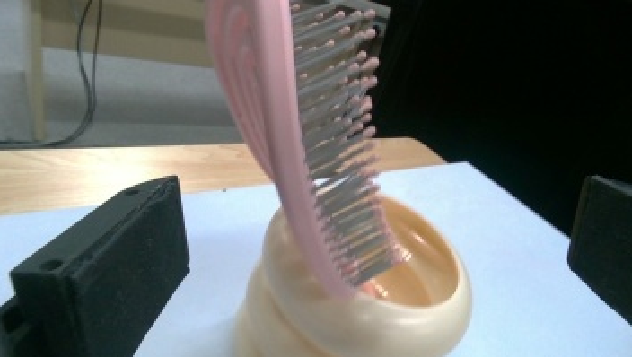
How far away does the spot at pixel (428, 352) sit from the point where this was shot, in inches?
Approximately 6.1 inches.

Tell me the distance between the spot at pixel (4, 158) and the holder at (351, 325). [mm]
312 millimetres or so.

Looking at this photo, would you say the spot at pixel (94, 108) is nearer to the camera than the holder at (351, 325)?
No

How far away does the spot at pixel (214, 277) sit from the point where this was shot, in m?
Close to 0.260 metres.

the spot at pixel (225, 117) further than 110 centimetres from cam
Yes

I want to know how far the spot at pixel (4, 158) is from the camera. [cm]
Approximately 31.2 centimetres.

